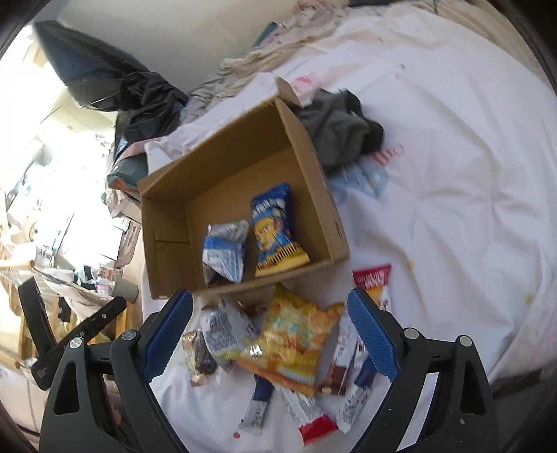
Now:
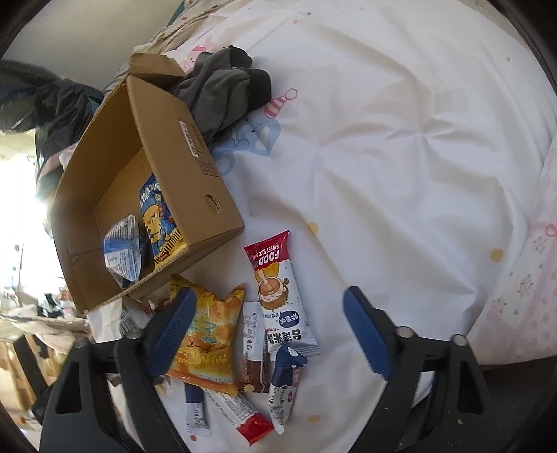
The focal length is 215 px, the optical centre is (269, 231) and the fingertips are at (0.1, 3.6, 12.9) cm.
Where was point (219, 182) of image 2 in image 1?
[337, 212]
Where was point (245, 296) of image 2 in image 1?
[343, 311]
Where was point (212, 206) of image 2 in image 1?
[337, 231]
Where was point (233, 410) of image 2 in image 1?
[303, 410]
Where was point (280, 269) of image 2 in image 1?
[383, 292]
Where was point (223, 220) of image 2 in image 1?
[343, 245]
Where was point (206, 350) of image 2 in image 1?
[301, 352]
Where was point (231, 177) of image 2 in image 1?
[342, 210]
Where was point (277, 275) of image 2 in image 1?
[381, 296]
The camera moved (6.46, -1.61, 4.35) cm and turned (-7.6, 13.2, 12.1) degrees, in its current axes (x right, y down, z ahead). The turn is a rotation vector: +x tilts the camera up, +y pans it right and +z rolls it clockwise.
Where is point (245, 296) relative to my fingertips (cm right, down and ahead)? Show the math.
Same point in image 1: (343, 311)
Lens distortion: too large to triangulate
Depth by eye ≈ 19.7 cm
Right of the camera ≈ -2.3 cm
Down from the camera ≈ 6.1 cm
Offset = (right, down, depth) - fingertips = (-2.3, 6.1, 19.7) - (0.1, 3.6, 12.9) = (-2.4, 2.5, 6.8) cm
Between the fingers? no
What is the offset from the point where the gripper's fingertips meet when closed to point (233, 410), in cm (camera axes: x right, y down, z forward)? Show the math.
Same point in image 1: (303, 410)
Lens distortion: too large to triangulate
Depth by eye ≈ 15.0 cm
Right of the camera ≈ -3.5 cm
Down from the camera ≈ 17.0 cm
Offset = (right, down, depth) - fingertips = (-3.5, 17.0, 15.0) - (0.1, 3.6, 12.9) = (-3.6, 13.4, 2.1) cm
Between the fingers? no
